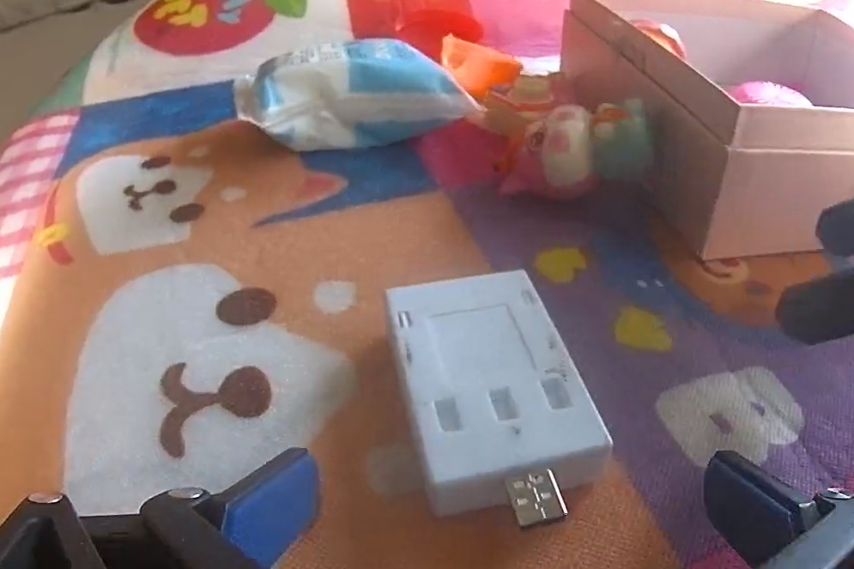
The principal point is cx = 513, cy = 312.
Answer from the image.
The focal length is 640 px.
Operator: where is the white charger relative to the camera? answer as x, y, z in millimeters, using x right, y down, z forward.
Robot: (0, 33, 167)
